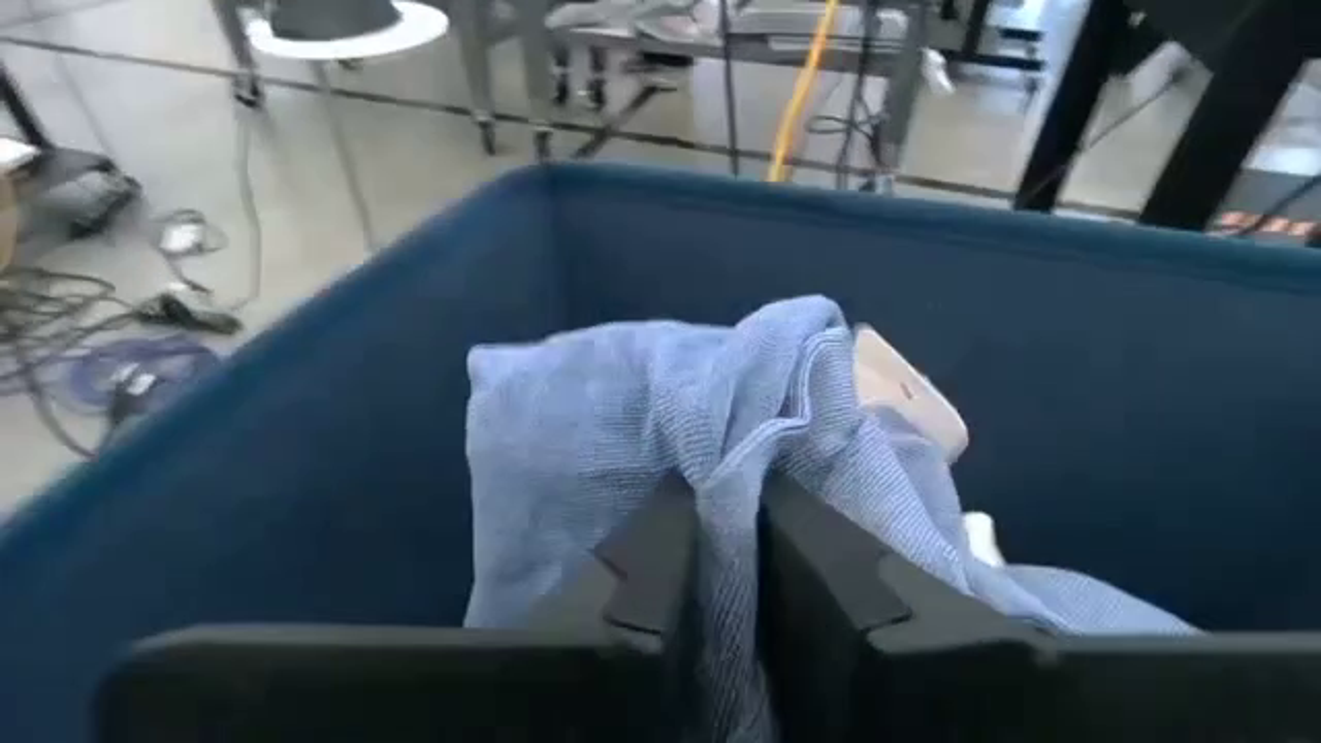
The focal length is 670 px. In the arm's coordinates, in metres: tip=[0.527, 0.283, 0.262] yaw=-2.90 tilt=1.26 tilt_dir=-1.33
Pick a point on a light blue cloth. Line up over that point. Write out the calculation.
Light blue cloth: at (620, 434)
Going straight down, the gripper lands at: (727, 493)
Offset right in the picture ≈ -0.018 m
Offset up in the picture ≈ 0.007 m
Picture right, in the arm's axes = (cos(yaw), sin(yaw)) = (cos(-2.90), sin(-2.90)) = (-0.971, -0.239)
Picture up, in the arm's axes = (-sin(yaw), cos(yaw)) = (0.239, -0.971)
Move = offset right · picture right + offset up · picture up = -0.018 · (-0.971, -0.239) + 0.007 · (0.239, -0.971) = (0.019, -0.002) m
New position = tip + move = (0.527, 0.283) + (0.019, -0.002) = (0.546, 0.281) m
Length of the move = √(0.019² + (-0.002)²) = 0.019 m
Lined up before moving (within 0.02 m)? 0.019 < 0.02, so yes
